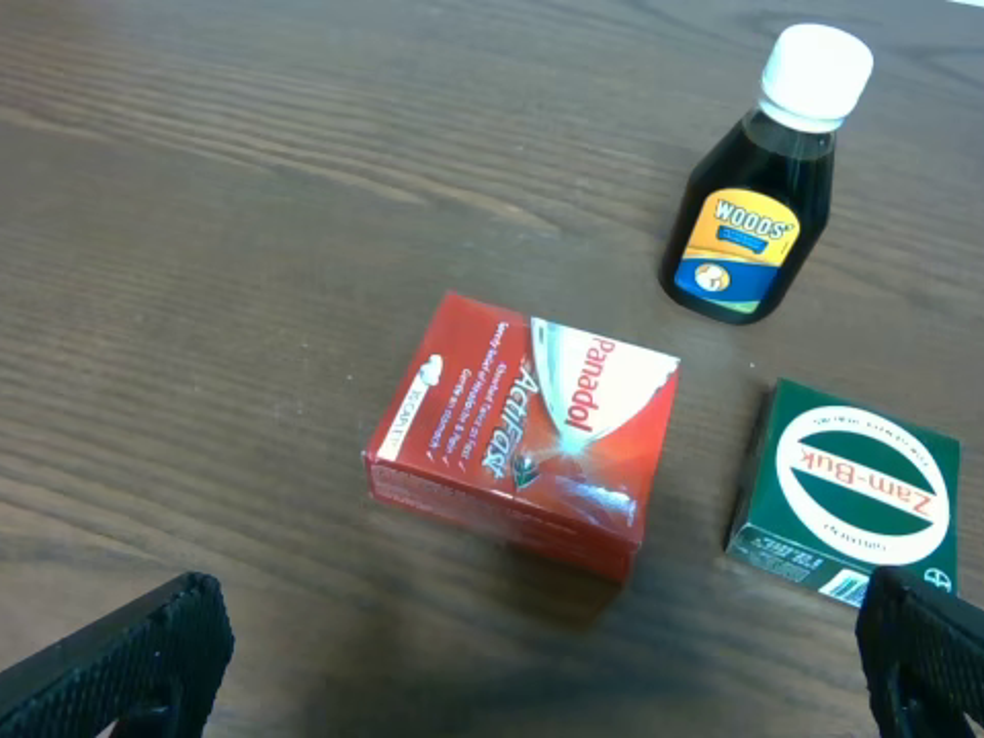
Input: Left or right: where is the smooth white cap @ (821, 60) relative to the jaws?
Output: right
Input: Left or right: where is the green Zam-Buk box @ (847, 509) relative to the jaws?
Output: right
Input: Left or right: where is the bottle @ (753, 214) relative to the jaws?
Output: right
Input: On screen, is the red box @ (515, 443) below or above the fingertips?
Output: above
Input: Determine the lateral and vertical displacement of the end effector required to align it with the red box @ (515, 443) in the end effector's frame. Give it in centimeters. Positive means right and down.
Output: -0.3, 3.8
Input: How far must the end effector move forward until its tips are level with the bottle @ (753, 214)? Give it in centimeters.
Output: 16.8
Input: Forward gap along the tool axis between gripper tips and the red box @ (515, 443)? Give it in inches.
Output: 4.1
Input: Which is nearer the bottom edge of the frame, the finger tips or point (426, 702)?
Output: point (426, 702)
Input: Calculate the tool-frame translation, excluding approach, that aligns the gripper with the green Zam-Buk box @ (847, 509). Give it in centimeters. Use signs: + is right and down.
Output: 10.1, 5.8
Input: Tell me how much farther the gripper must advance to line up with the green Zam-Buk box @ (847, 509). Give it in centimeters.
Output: 9.6
